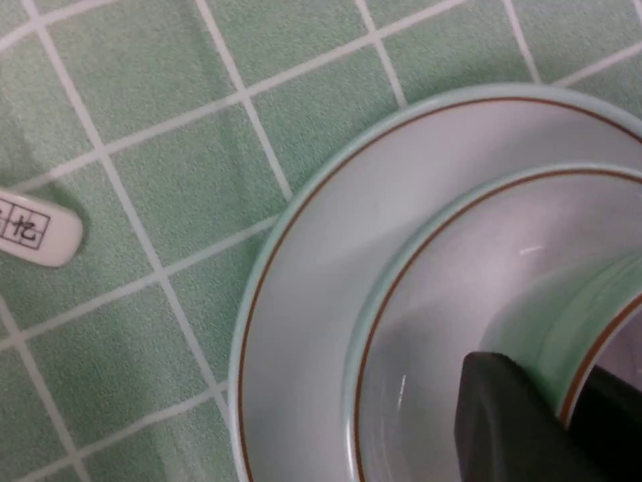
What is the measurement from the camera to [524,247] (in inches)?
7.16

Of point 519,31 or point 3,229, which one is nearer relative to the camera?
point 3,229

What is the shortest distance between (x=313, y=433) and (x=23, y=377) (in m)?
0.08

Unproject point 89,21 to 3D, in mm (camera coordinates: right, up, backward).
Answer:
(-65, 62, -167)

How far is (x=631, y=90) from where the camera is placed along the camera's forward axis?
0.713 ft

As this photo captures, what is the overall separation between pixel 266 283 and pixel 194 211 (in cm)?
3.3

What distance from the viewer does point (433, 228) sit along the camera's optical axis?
0.18 metres

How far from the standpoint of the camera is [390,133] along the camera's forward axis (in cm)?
18.1

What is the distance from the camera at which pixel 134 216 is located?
6.76 inches

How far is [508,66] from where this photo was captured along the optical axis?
0.20 m

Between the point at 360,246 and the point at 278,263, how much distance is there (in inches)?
1.02

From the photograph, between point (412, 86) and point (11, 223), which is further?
point (412, 86)

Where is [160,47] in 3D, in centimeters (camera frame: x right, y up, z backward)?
(-4.6, 5.6, -17.4)

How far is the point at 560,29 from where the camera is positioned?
0.21 m

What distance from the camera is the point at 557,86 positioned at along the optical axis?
0.21m

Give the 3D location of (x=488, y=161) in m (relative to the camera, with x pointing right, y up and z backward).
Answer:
(0.050, 0.024, -0.186)

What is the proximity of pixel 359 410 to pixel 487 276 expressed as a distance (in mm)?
54

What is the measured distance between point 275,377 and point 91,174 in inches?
3.04

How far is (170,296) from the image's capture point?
0.17 m

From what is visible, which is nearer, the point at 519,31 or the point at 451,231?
the point at 451,231

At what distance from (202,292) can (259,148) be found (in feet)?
0.15

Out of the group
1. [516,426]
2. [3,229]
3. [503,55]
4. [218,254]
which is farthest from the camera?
[503,55]

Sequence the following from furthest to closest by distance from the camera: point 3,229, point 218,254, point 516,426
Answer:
point 218,254 > point 3,229 > point 516,426
